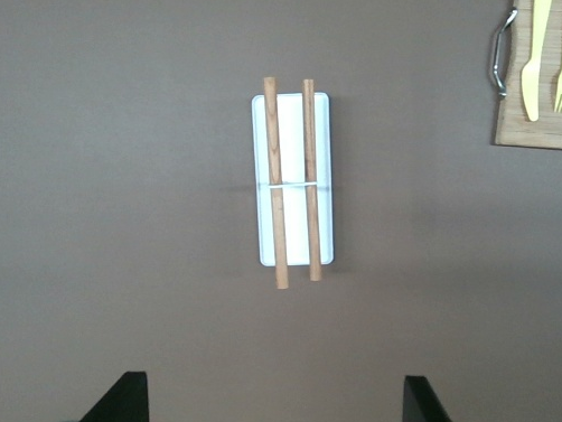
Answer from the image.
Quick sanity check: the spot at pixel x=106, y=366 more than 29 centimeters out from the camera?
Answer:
Yes
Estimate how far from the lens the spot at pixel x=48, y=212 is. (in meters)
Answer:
0.660 meters
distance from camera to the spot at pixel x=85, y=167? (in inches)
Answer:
25.6 inches
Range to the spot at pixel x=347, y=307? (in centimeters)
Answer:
64.2 centimeters
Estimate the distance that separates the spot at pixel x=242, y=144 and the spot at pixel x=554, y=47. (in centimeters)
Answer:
44.4 centimeters
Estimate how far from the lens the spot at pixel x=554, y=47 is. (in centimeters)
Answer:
57.3 centimeters
